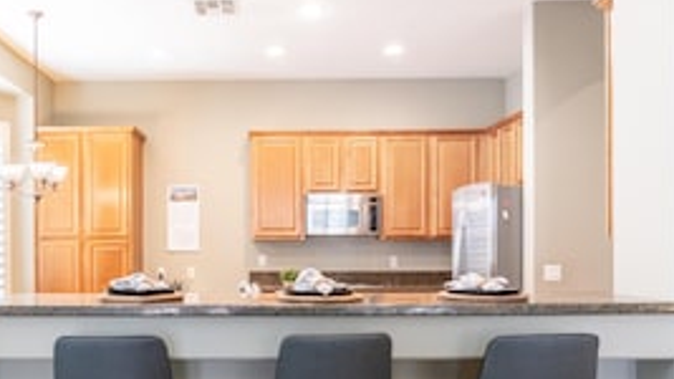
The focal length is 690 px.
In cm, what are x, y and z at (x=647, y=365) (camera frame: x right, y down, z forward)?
(109, 64, 258)

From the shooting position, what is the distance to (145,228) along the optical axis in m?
6.53

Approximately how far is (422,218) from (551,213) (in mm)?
1580

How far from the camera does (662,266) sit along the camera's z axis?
259 cm

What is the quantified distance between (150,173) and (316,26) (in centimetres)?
237

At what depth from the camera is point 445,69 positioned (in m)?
6.57

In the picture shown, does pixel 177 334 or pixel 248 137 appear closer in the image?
pixel 177 334

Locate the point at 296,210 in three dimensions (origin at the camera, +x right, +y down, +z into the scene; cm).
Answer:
(-41, 22, 642)

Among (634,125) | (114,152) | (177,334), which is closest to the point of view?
(177,334)

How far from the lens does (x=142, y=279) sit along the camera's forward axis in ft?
8.34

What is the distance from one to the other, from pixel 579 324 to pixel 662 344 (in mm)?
303

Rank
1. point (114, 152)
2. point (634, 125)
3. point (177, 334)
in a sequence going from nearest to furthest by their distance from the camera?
1. point (177, 334)
2. point (634, 125)
3. point (114, 152)

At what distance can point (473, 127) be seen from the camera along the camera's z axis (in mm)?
6902

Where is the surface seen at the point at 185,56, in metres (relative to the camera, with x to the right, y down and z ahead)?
(-1.32, -1.11, 5.90)

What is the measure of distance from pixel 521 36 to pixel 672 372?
144 inches

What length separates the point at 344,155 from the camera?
647 centimetres

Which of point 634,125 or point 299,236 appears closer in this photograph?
point 634,125

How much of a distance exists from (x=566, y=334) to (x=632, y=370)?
2.23 feet

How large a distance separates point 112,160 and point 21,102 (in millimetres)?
976

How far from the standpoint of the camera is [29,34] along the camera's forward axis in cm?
514

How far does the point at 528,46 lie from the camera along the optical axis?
5.06 m

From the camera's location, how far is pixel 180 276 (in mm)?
6564
